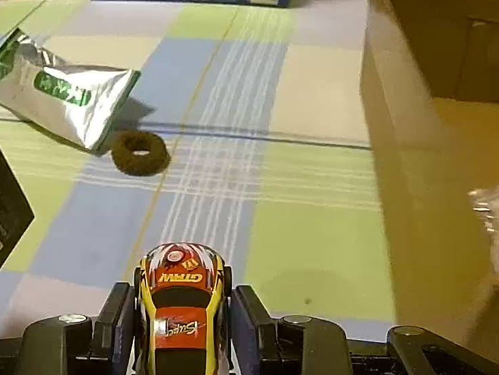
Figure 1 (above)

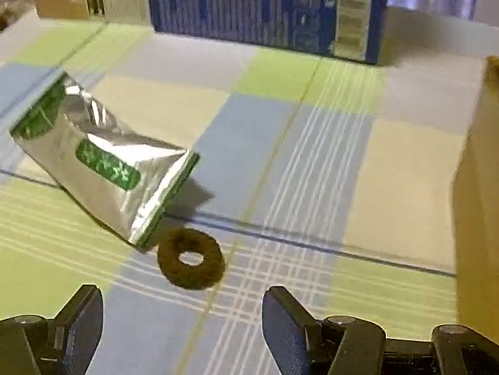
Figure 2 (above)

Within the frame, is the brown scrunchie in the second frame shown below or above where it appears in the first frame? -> below
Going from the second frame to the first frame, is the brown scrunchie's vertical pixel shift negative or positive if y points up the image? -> positive
